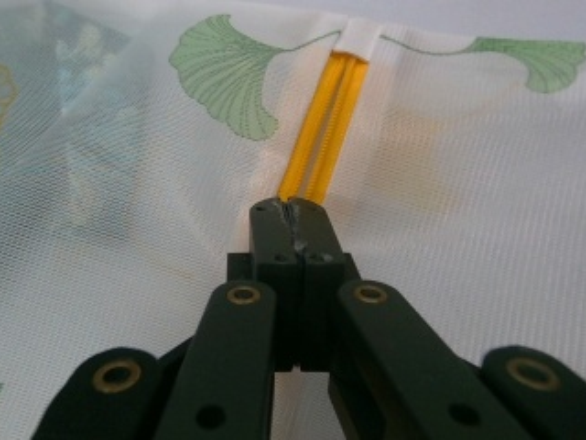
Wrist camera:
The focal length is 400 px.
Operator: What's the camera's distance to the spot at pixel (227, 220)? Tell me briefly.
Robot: Approximately 11.9 cm.
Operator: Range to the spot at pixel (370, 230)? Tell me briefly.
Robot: Roughly 11.4 cm.
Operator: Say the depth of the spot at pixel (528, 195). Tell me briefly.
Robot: It's roughly 11.1 cm from the lens.
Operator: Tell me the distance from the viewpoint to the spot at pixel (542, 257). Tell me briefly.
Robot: Estimated at 10.5 cm.
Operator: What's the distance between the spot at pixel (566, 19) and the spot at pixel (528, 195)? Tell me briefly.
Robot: Roughly 6.3 cm.
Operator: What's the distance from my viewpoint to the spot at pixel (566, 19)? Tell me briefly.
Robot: I'd say 13.1 cm.
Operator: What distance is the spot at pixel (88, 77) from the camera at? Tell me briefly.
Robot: I'd say 13.3 cm.
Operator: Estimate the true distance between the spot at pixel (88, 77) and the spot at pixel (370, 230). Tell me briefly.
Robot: I'd say 10.8 cm.
